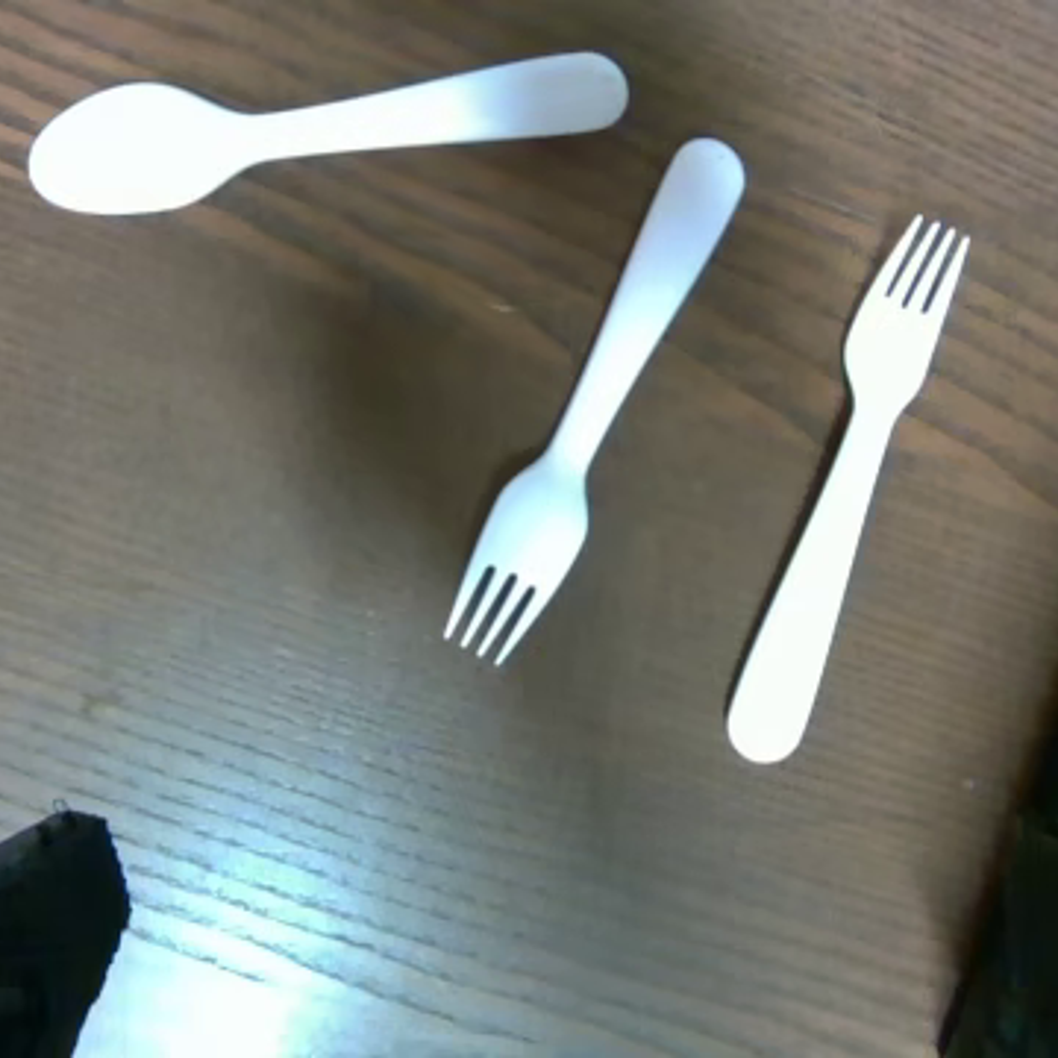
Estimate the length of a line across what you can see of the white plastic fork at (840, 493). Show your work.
Physical size ≈ 16.8 cm
Edges: (753, 758), (930, 225)
Size in pixels = √((930 − 753)² + (758 − 225)²) = 562 px
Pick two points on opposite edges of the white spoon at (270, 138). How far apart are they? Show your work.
Physical size ≈ 15.7 cm
Edges: (32, 155), (618, 115)
Size in pixels = √((618 − 32)² + (155 − 115)²) = 587 px
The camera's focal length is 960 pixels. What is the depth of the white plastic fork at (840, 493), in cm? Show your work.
Distance from the camera = focal length × physical size ÷ size in pixels = 960 × 16.8 ÷ 562 = 28.7 cm
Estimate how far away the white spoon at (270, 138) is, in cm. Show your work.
Distance from the camera = focal length × physical size ÷ size in pixels = 960 × 15.7 ÷ 587 = 25.7 cm
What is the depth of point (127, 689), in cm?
24.5
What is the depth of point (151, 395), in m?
0.25
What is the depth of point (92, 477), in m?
0.24
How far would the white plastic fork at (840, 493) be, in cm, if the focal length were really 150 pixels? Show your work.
Distance from the camera = focal length × physical size ÷ size in pixels = 150 × 16.8 ÷ 562 = 4.5 cm
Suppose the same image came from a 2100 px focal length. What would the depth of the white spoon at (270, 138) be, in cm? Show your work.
Distance from the camera = focal length × physical size ÷ size in pixels = 2100 × 15.7 ÷ 587 = 56.2 cm
